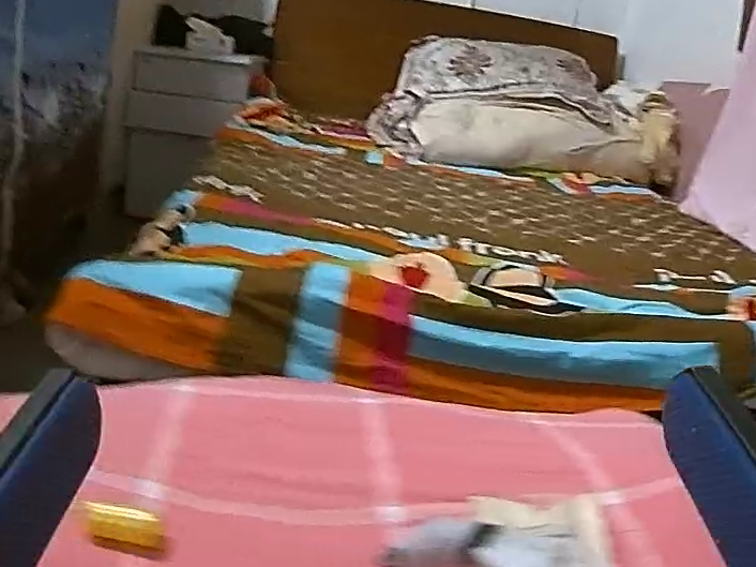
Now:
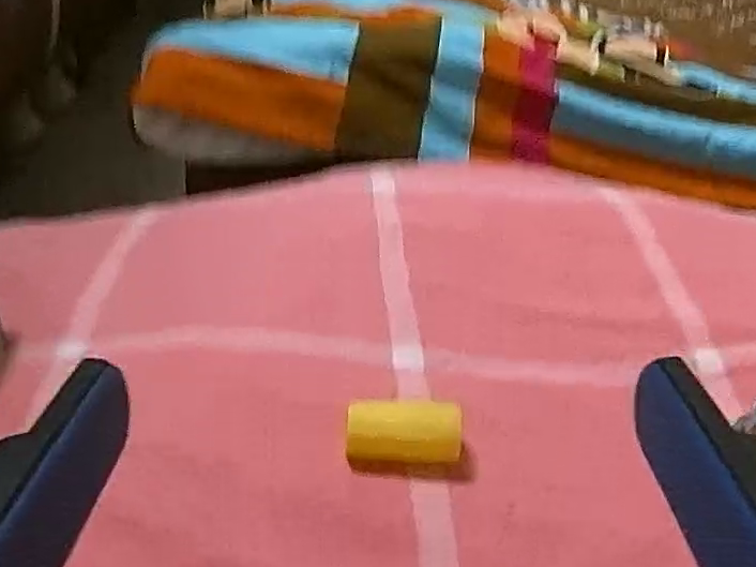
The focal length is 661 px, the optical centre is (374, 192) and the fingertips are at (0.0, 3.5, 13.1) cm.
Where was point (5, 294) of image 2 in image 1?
out of view
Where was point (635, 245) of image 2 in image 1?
[363, 434]
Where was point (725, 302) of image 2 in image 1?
[427, 475]
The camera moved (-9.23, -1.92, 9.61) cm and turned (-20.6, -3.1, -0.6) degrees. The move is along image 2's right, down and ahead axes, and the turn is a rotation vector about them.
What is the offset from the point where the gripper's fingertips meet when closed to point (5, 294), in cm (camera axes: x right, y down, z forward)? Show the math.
Match in image 1: out of view, so can't triangulate
Estimated depth ≈ 21.2 cm
Right of the camera ≈ -13.4 cm
Down from the camera ≈ 3.7 cm
From the fingertips = (right, down, depth) - fingertips = (-13.4, 3.7, 21.2) - (0.0, 3.5, 13.1) = (-13.4, 0.2, 8.1) cm
Would closing now pinch that exact spot? no
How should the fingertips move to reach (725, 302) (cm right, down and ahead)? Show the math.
Match in image 1: (427, 475)
Lens distortion: too large to triangulate
Estimated depth ≈ 22.6 cm
Right of the camera ≈ 13.5 cm
Down from the camera ≈ 4.3 cm
From the fingertips = (right, down, depth) - fingertips = (13.5, 4.3, 22.6) - (0.0, 3.5, 13.1) = (13.5, 0.8, 9.5) cm
Would closing now pinch that exact spot? no
